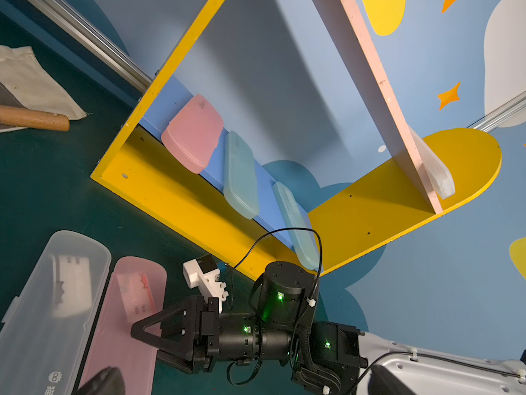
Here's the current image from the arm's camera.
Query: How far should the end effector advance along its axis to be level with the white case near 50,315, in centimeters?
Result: 14.1
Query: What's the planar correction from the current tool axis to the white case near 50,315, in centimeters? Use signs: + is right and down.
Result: (-21.4, 11.1)
